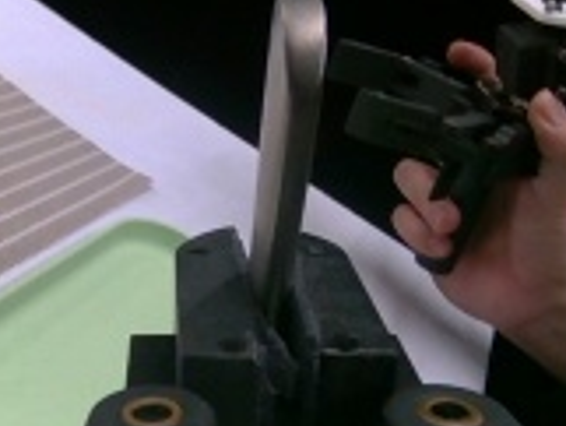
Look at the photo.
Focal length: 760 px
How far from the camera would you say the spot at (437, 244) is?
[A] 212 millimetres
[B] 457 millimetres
B
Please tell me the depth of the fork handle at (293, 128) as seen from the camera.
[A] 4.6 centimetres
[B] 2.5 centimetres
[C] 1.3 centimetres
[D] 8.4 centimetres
D
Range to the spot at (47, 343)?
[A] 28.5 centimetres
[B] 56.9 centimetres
A
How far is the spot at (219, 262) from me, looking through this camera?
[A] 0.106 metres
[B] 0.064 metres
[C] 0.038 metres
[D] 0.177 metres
A
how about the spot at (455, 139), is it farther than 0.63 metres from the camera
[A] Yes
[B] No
B
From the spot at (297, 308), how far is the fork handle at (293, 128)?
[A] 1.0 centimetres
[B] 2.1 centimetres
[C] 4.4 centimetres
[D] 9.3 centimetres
B
